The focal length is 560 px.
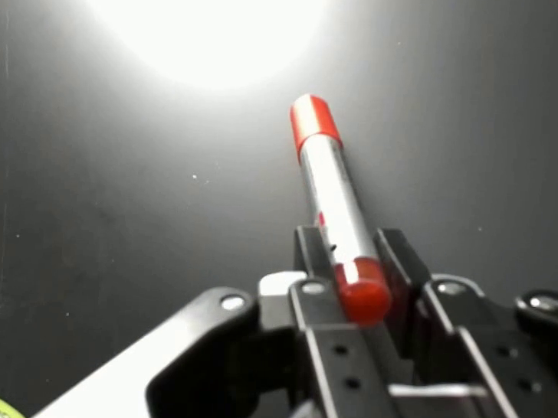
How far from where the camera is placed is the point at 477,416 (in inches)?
3.63

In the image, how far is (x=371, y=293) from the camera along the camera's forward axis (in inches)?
5.93

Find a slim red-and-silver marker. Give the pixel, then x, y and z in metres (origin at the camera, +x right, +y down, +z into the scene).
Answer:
(339, 202), at (0.020, -0.002, 0.183)

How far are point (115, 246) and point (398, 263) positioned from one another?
5.94 inches

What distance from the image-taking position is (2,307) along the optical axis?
0.825 ft

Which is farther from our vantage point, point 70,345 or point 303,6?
point 303,6

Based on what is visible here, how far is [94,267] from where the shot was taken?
251 millimetres

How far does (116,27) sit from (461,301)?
0.335 m

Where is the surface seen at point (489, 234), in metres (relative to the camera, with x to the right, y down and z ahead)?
(0.077, 0.009, 0.211)

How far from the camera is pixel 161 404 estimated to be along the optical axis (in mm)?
93

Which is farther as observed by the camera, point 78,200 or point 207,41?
point 207,41

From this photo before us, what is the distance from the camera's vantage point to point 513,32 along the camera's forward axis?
27.4 cm

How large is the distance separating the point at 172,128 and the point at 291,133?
69 millimetres

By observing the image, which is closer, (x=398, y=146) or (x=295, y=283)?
(x=295, y=283)

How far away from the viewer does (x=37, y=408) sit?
0.702 ft

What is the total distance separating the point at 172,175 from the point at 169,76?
8.4 cm

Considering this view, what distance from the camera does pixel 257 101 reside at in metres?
0.294

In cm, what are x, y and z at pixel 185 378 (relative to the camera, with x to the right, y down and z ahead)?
(-1.7, 3.0, 9.9)
